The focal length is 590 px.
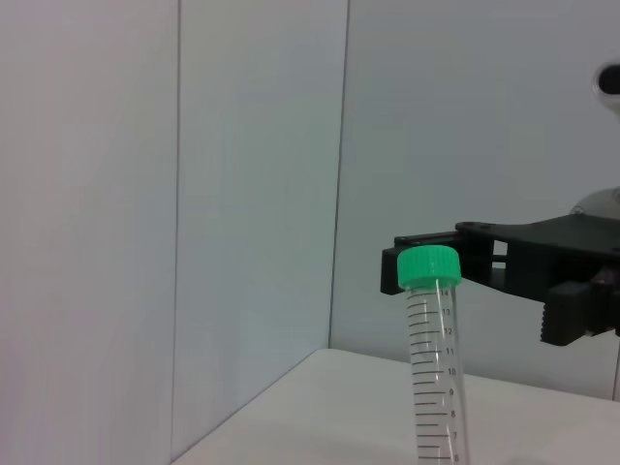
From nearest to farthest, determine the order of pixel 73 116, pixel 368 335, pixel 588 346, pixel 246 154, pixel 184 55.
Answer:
pixel 73 116 → pixel 184 55 → pixel 246 154 → pixel 588 346 → pixel 368 335

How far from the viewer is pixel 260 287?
67.0 cm

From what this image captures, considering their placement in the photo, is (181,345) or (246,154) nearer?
(181,345)

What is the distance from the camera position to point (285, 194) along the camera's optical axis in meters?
0.702

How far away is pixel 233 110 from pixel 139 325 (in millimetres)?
225

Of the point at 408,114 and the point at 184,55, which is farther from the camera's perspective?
the point at 408,114

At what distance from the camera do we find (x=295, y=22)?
0.680m

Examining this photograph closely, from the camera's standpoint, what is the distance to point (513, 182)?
77.6cm

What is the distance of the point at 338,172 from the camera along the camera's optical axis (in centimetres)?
85.8

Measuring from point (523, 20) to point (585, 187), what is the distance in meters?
0.223

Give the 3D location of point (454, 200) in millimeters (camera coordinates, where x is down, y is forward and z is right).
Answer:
(-48, 805, 206)

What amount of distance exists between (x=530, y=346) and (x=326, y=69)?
1.503 ft

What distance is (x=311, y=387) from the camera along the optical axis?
735 mm

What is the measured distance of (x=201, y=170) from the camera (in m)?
0.537

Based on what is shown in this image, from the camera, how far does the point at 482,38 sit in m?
0.766

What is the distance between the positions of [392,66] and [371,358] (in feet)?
1.357

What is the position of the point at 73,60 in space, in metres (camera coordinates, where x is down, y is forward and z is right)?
(-0.114, 0.387, -0.150)

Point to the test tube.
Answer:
(434, 368)
